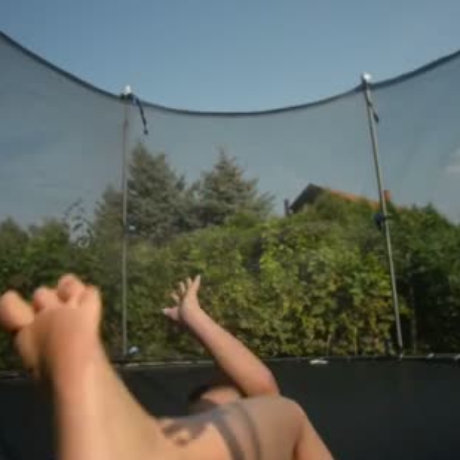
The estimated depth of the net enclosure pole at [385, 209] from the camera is 3.24 metres.
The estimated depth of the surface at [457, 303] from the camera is 3.09 metres.
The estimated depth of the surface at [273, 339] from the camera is 3.45 metres.
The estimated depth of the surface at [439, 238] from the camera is 3.21 metres.
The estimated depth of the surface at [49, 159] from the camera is 2.98 metres.
